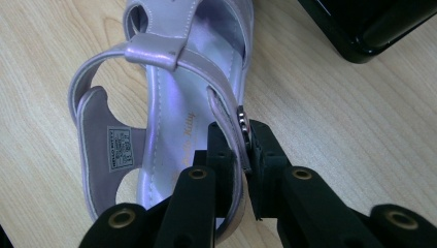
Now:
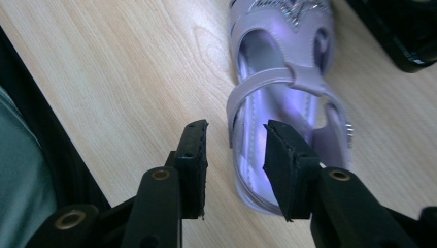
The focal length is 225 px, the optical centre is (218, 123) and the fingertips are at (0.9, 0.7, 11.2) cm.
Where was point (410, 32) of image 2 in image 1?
[352, 13]
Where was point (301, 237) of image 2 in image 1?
out of view
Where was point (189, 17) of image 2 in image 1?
[98, 6]
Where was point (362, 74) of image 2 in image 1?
[301, 67]
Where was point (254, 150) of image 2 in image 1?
[157, 161]
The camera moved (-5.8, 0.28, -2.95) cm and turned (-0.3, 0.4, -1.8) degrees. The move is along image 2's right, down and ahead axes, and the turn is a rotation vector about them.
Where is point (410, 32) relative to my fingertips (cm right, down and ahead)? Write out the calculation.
In image 1: (352, 13)
Lens distortion: small
Without the rotation = (352, 13) rotated by (0.3, -0.4, 1.8) degrees = (354, 16)
Parallax in x = 354 − 410 = -56 px
Pixels from centre = 354 − 218 = 136 px
Depth = (focal length × move right − pixels from centre × move ahead) / parallax = (225 × (-5.8) − 136 × (-2.95)) / (-56) = (-1305 − (-401.2)) / (-56) = -903.8 / (-56) = 16.1 cm
Right of the camera ≈ 13.9 cm
Down from the camera ≈ -6.6 cm
Offset = (right, down, depth) − fingertips = (13.9, -6.6, 16.1) − (0.9, 0.7, 11.2) = (13.0, -7.3, 4.9) cm
Between the fingers? no
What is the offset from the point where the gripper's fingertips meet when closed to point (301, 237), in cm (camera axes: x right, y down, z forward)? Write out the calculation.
In image 1: out of view, so can't triangulate
Estimated depth ≈ 16.3 cm
Right of the camera = (x − centre x) × depth / focal length = (301 − 218) × 16.3 / 225 = 6.0 cm
Down from the camera = (y − centre y) × depth / focal length = (237 − 123) × 16.3 / 225 = 8.3 cm
Offset = (right, down, depth) − fingertips = (6.0, 8.3, 16.3) − (0.9, 0.7, 11.2) = (5.1, 7.6, 5.1) cm
Between the fingers? no
